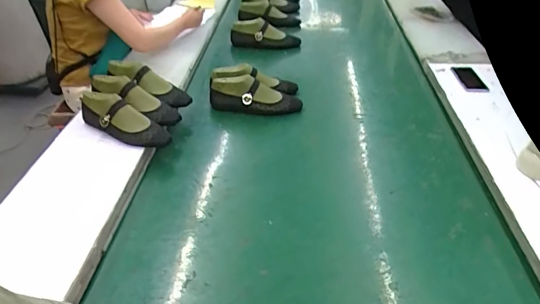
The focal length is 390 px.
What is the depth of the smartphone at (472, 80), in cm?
129.3
